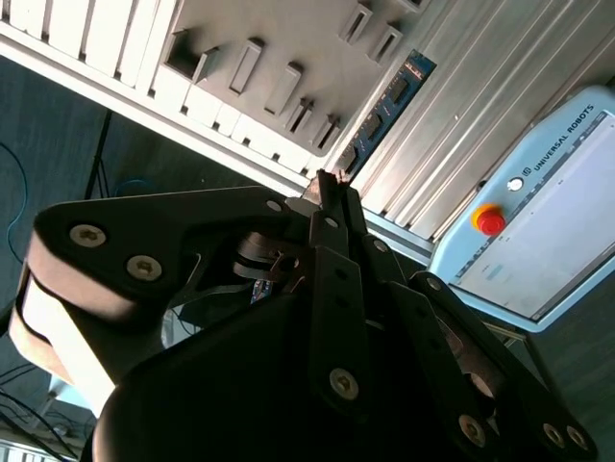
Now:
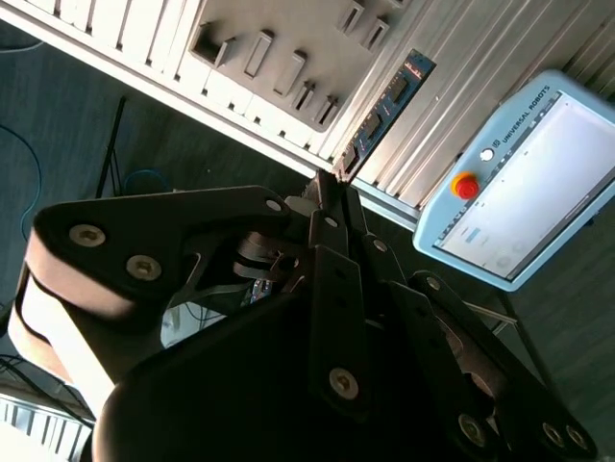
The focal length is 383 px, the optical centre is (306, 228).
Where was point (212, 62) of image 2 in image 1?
[190, 76]
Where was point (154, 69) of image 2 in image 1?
[124, 84]
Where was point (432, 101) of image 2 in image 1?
[451, 120]
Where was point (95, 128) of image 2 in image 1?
[83, 136]
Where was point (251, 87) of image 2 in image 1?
[238, 105]
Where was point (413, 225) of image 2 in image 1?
[426, 259]
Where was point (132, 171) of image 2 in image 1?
[122, 181]
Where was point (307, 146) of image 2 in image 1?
[304, 171]
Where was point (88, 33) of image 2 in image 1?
[45, 41]
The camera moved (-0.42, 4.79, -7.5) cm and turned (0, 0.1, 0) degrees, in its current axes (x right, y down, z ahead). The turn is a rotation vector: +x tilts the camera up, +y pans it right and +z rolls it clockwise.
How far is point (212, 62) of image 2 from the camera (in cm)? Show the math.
Same point in image 1: (190, 76)
Lens distortion: small
Corrected for the turn = (190, 76) rotated by (0, -0.1, 0) degrees = (189, 76)
Parallax in x = 189 − 212 = -23 px
Pixels from centre = 189 − 306 = -117 px
Depth = (focal length × move right − pixels from centre × move ahead) ÷ parallax = (383 × (-0.42) − (-117) × (-7.5)) ÷ (-23) = (-160.86 − 877.5) ÷ (-23) = -1038.36 ÷ (-23) = 45.1 cm
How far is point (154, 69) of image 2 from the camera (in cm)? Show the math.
Same point in image 1: (124, 84)
Lens distortion: small
Corrected for the turn = (124, 84) rotated by (0, -0.1, 0) degrees = (123, 84)
Parallax in x = 123 − 154 = -31 px
Pixels from centre = 123 − 306 = -183 px
Depth = (focal length × move right − pixels from centre × move ahead) ÷ parallax = (383 × (-0.42) − (-183) × (-7.5)) ÷ (-31) = (-160.86 − 1372.5) ÷ (-31) = -1533.36 ÷ (-31) = 49.5 cm
